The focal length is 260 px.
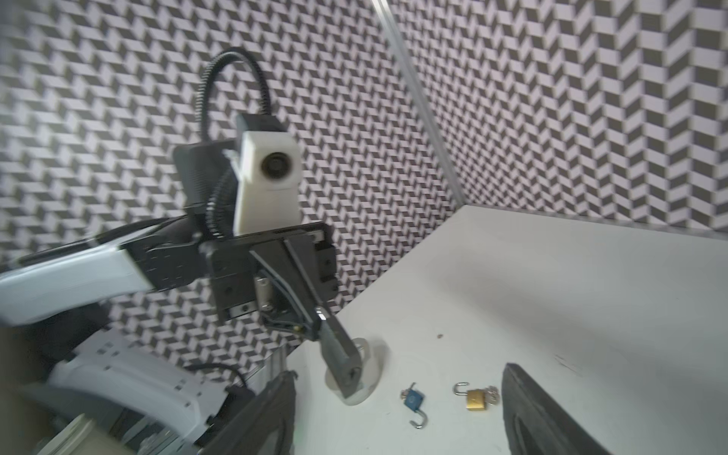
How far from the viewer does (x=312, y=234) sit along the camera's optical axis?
23.4cm

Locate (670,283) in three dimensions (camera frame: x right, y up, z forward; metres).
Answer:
(0.390, -0.054, 0.349)

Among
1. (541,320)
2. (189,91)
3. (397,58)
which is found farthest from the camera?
(397,58)

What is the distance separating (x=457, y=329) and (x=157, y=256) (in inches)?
17.53

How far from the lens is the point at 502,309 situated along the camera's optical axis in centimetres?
46.0

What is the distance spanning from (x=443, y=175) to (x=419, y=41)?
1.222 ft

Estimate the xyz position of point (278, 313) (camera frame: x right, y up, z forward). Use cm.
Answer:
(-8.5, -5.2, 19.2)

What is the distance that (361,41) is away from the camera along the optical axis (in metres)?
0.69

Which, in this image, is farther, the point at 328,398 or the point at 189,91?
the point at 189,91

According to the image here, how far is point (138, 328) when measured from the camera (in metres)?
0.58

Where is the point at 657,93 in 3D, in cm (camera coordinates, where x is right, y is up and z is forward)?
(37.5, 19.6, 35.4)

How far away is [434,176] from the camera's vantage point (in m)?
0.87

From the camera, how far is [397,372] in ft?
1.55

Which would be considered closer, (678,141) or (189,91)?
(678,141)

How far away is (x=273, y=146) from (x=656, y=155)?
54.5cm

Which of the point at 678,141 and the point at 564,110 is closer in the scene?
the point at 678,141

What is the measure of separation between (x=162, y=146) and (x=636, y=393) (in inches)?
35.02

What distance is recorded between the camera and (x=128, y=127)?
524 millimetres

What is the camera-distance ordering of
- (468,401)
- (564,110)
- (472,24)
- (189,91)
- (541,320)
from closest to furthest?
(468,401), (541,320), (564,110), (472,24), (189,91)

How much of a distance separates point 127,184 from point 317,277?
64.1 centimetres

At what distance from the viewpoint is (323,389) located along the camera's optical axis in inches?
21.03

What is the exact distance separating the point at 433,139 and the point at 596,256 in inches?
21.45

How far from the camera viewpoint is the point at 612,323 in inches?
13.74
